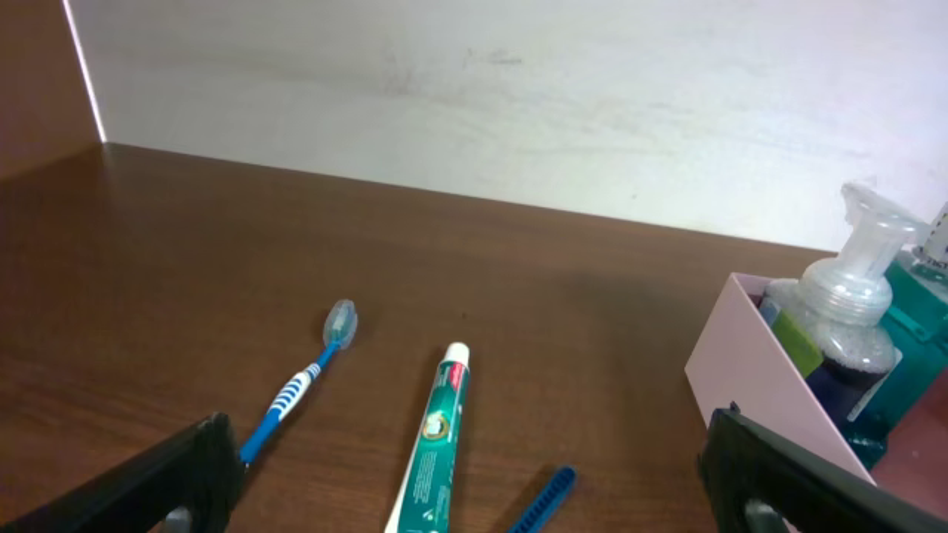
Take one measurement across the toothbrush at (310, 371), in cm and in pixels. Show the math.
Physical size ≈ 12.7 cm
Endpoints: (251, 463), (353, 306)
Apparent size = √((353 − 251)² + (463 − 306)²) = 187 px
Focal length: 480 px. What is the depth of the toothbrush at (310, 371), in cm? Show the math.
Depth = focal length × physical size ÷ apparent size = 480 × 12.7 ÷ 187 = 32.6 cm
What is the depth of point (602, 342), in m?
0.40
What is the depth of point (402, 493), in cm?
25.4
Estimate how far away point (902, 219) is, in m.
0.24
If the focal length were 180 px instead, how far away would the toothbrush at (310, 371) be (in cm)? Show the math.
Depth = focal length × physical size ÷ apparent size = 180 × 12.7 ÷ 187 = 12.2 cm
